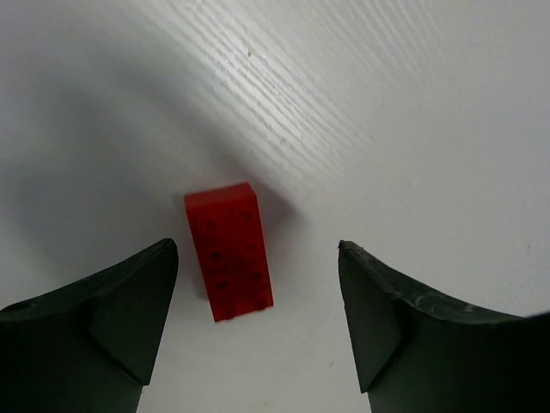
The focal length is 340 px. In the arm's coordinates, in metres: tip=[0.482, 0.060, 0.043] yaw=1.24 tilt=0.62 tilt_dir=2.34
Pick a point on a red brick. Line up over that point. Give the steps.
Red brick: at (228, 251)
Spot straight below the gripper: (252, 240)
Offset right in the image ≈ -0.011 m
Offset up in the image ≈ -0.005 m
Image right, in the arm's axes = (cos(yaw), sin(yaw)) = (cos(1.24), sin(1.24)) = (0.325, 0.946)
Image up, in the arm's axes = (-sin(yaw), cos(yaw)) = (-0.946, 0.325)
Move = offset right * image right + offset up * image up = -0.011 * (0.325, 0.946) + (-0.005) * (-0.946, 0.325) = (0.001, -0.012) m
Goal = tip + move = (0.482, 0.060) + (0.001, -0.012) = (0.483, 0.048) m
Length of the move = sqrt(0.001^2 + (-0.012)^2) = 0.012 m
Lined up to begin with (within 0.02 m)? 0.012 < 0.02, so yes
